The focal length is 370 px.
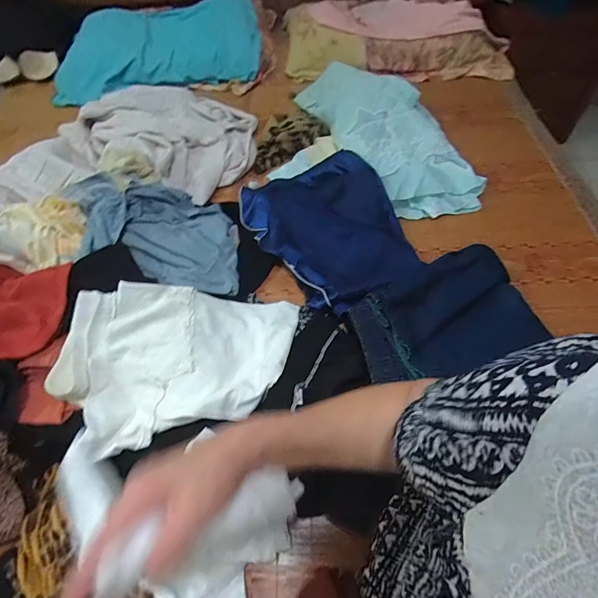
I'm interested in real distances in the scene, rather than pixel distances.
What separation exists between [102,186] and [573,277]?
984mm

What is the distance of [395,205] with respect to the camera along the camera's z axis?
873mm

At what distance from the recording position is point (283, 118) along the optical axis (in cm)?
109.0

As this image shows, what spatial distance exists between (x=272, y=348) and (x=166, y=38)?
112.7 centimetres

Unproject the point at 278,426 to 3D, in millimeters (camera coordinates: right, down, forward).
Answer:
(-18, 113, 323)

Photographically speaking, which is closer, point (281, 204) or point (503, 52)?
point (281, 204)

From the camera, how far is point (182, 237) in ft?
2.439

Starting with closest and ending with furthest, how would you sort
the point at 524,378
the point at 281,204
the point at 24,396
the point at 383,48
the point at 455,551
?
the point at 524,378
the point at 455,551
the point at 24,396
the point at 281,204
the point at 383,48

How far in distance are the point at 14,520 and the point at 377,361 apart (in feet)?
1.887

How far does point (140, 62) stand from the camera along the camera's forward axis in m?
1.254

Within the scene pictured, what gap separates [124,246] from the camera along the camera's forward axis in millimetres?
696

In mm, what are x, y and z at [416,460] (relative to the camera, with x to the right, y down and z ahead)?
(88, 122, 270)

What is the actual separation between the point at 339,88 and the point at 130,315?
2.530ft

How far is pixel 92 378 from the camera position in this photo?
0.563 metres

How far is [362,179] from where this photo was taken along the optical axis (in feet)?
2.865

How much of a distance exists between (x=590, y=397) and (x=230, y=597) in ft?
1.663

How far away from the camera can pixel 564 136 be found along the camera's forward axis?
1.711 meters

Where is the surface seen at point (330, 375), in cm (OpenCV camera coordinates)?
(5.2, 12.4, 58.8)

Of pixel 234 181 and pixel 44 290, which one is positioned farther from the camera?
pixel 234 181

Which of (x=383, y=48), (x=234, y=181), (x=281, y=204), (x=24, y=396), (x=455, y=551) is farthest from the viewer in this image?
(x=383, y=48)

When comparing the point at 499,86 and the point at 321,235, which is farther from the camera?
the point at 499,86

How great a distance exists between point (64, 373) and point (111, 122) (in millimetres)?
715

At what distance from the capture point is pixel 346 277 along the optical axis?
737 millimetres
